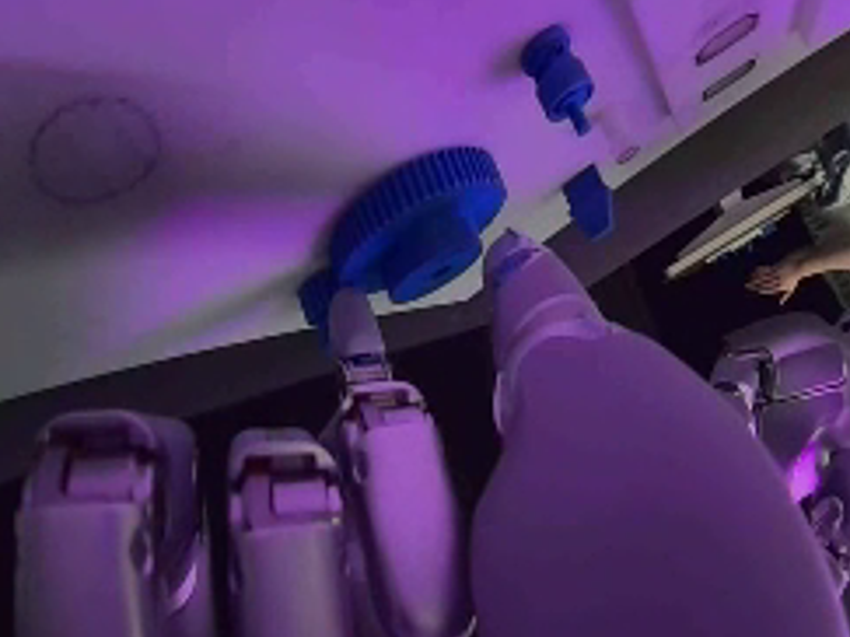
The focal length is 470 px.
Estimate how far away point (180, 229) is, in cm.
9.5
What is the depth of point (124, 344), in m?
0.122
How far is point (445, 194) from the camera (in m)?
0.130
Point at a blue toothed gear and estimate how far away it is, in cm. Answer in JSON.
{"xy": [414, 229], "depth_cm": 13.7}
